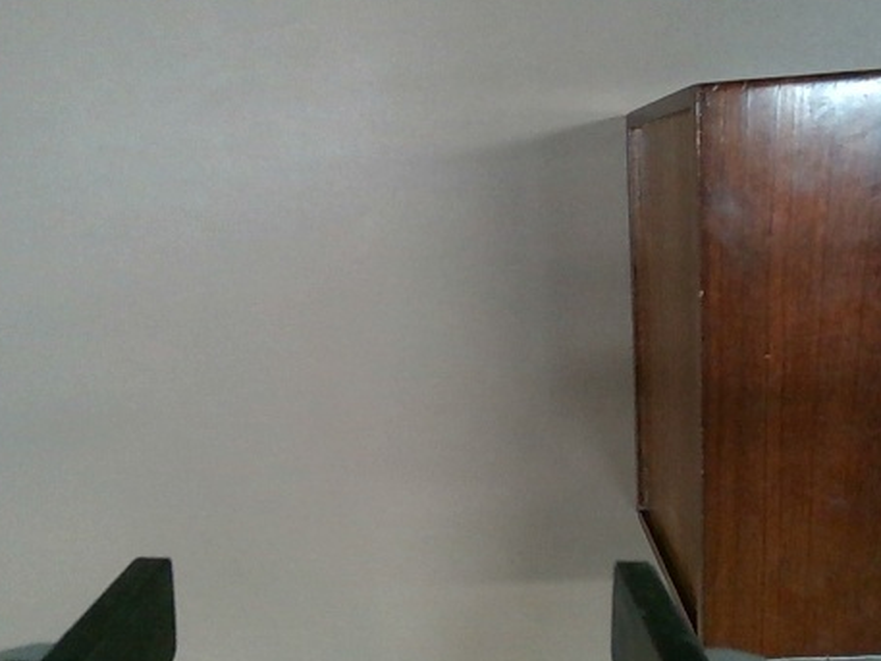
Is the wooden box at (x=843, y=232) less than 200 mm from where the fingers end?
no
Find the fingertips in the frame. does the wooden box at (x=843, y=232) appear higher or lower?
higher
